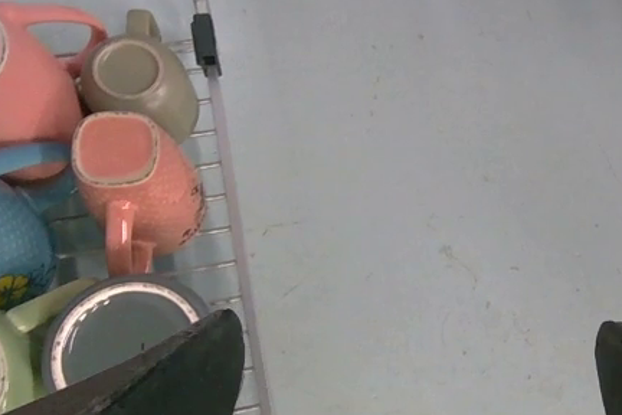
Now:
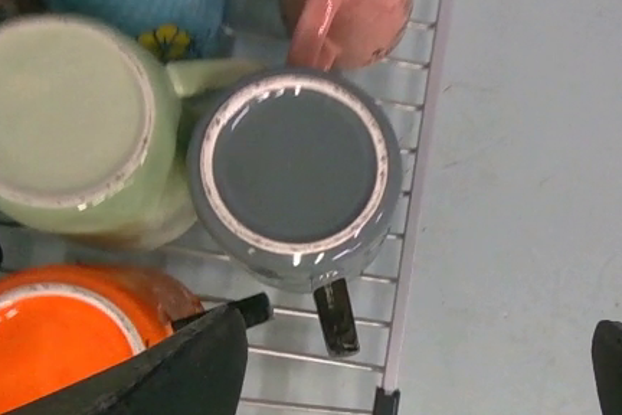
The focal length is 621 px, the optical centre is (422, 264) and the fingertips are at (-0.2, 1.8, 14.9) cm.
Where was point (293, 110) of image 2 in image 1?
[114, 314]
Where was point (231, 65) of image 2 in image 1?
[66, 289]
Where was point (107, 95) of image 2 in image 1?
out of view
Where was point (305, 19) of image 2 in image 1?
[110, 238]
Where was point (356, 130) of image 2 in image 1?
[168, 310]
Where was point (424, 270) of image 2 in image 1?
[293, 385]
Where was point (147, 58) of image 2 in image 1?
out of view
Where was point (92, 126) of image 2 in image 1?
out of view
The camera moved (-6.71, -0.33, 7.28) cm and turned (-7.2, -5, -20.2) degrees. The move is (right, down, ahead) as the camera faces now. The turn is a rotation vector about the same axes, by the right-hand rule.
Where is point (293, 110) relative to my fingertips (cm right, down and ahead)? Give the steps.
In image 1: (114, 314)
Lens distortion: small
Without the rotation = (114, 314) rotated by (7.2, 5, 20.2) degrees = (191, 140)
Disparity in x = 191 - 293 = -102 px
Pixels from centre = 191 - 422 = -231 px
Depth = (focal length * move right - pixels from centre * move ahead) / disparity = (621 * (-6.71) - (-231) * 7.28) / (-102) = (-4166.91 - (-1681.68)) / (-102) = -2485.23 / (-102) = 24.4 cm
Right of the camera = (x - centre x) * depth / focal length = (293 - 422) * 24.4 / 621 = -5.1 cm
Down from the camera = (y - centre y) * depth / focal length = (110 - 264) * 24.4 / 621 = -6.1 cm
From the fingertips = (right, down, depth) - fingertips = (-5.1, -6.1, 24.4) - (-0.2, 1.8, 14.9) = (-4.9, -7.9, 9.5) cm
Between the fingers? no
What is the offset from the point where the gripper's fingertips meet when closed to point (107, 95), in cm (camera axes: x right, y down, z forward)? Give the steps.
In image 1: out of view, so can't triangulate
Depth ~ 22.9 cm
Right of the camera = (x - centre x) * depth / focal length = (107 - 422) * 22.9 / 621 = -11.6 cm
Down from the camera = (y - centre y) * depth / focal length = (95 - 264) * 22.9 / 621 = -6.2 cm
From the fingertips = (right, down, depth) - fingertips = (-11.6, -6.2, 22.9) - (-0.2, 1.8, 14.9) = (-11.4, -8.0, 8.0) cm
Between the fingers? no
